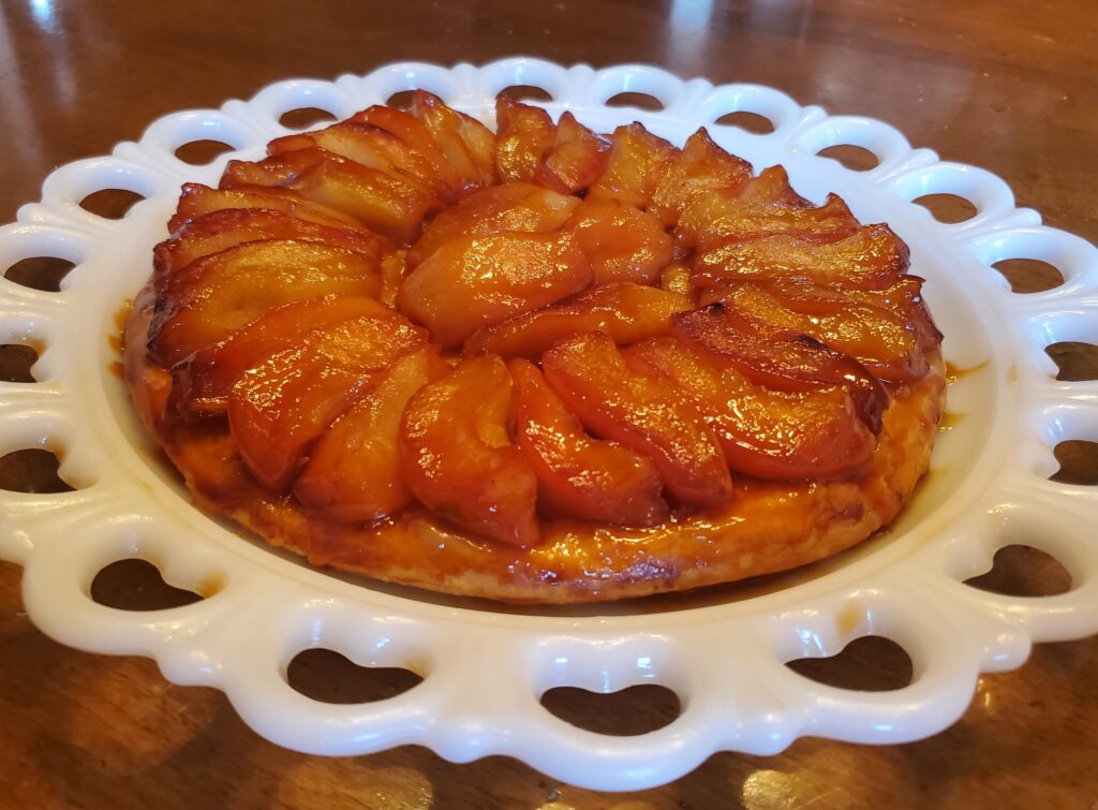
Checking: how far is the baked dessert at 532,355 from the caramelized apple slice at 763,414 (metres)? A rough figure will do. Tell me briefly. My estimate is 0.07 meters.
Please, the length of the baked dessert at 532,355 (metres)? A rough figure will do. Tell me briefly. About 0.23 meters.
